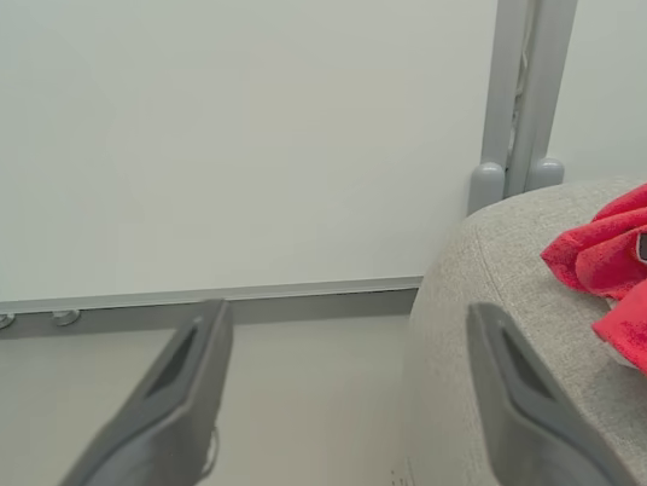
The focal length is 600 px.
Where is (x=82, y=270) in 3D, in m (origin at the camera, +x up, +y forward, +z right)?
(-0.036, 0.803, -0.324)

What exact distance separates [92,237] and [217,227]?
163mm

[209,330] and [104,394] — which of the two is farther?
[104,394]

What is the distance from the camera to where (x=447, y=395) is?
1.184ft

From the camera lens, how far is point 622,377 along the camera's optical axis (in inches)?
10.52

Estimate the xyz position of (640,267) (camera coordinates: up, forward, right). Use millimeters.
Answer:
(-12, 283, 152)

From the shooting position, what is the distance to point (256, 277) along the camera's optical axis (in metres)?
0.816

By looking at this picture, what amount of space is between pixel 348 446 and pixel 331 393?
9.1 centimetres

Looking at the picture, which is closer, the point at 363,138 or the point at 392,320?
the point at 363,138

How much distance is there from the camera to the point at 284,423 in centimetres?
72.1

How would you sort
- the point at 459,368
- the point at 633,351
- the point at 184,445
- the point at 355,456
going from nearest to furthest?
the point at 184,445 → the point at 633,351 → the point at 459,368 → the point at 355,456

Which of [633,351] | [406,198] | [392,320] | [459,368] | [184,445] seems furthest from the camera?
[392,320]

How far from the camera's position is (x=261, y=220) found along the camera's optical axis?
77.1cm

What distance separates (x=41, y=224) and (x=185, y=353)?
2.450 ft

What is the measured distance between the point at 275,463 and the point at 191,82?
439 millimetres

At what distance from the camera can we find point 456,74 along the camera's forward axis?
0.683 m

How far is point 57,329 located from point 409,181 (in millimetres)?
581

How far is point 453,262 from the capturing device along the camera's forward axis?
0.424 metres

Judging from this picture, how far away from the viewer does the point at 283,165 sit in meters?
0.732

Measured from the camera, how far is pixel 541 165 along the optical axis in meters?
0.732

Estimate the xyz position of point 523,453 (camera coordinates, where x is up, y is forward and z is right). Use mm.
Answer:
(-29, 79, 28)

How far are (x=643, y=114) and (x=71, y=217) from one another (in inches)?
27.72

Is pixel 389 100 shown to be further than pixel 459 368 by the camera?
Yes
